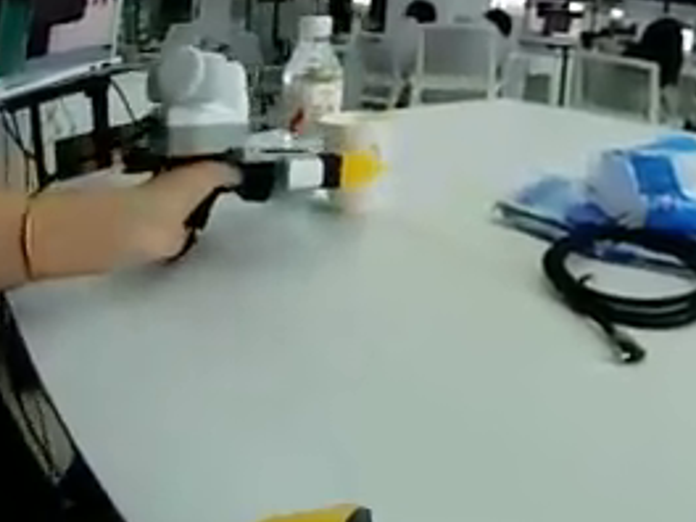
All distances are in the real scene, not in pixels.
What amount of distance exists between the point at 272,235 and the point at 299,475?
0.284 metres

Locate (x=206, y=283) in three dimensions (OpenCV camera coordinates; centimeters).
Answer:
(-10.6, 1.6, 40.7)

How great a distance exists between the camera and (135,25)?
543.4 centimetres

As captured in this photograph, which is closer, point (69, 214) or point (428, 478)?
point (428, 478)

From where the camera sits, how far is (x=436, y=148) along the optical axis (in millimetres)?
793

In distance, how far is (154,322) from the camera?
13.93 inches

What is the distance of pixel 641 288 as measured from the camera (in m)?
0.356

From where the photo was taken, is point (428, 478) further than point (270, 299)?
No

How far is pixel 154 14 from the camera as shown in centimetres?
547.3

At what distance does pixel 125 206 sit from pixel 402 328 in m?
0.204

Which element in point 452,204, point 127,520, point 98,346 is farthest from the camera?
point 452,204

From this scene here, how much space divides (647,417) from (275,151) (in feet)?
1.001

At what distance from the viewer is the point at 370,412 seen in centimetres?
26.2

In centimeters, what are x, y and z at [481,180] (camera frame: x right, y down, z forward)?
(15.3, -9.4, 63.0)

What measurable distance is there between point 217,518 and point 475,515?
0.339 ft

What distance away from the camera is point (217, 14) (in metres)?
5.497

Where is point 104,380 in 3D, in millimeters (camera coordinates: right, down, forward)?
(-145, 65, 295)

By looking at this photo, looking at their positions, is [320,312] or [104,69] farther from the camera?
[104,69]

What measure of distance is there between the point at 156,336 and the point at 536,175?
495 mm

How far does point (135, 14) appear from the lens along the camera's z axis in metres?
5.408

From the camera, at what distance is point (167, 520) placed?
0.203m

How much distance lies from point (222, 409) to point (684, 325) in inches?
11.09

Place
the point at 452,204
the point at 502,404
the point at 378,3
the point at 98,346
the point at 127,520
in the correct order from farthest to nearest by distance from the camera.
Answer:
the point at 378,3 → the point at 452,204 → the point at 98,346 → the point at 502,404 → the point at 127,520
